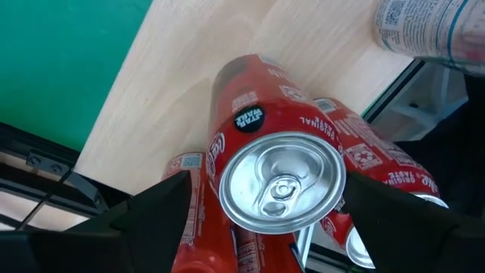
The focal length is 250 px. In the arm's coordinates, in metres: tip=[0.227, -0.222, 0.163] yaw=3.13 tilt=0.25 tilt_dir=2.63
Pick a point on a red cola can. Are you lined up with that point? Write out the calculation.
Red cola can: at (280, 182)
Spot straight below the gripper: (267, 181)
Offset right in the image ≈ 0.001 m
Offset up in the image ≈ 0.009 m
Image right, in the arm's axes = (cos(yaw), sin(yaw)) = (cos(3.13), sin(3.13)) = (-1.000, 0.012)
Image up, in the arm's axes = (-sin(yaw), cos(yaw)) = (-0.012, -1.000)
Move = offset right × image right + offset up × image up = 0.001 × (-1.000, 0.012) + 0.009 × (-0.012, -1.000) = (-0.001, -0.009) m
New position = tip + move = (0.227, -0.222) + (-0.001, -0.009) = (0.226, -0.231) m
Distance to move = √((-0.001)² + (-0.009)²) = 0.009 m
Lined up (within 0.02 m)? 0.009 < 0.02, so yes
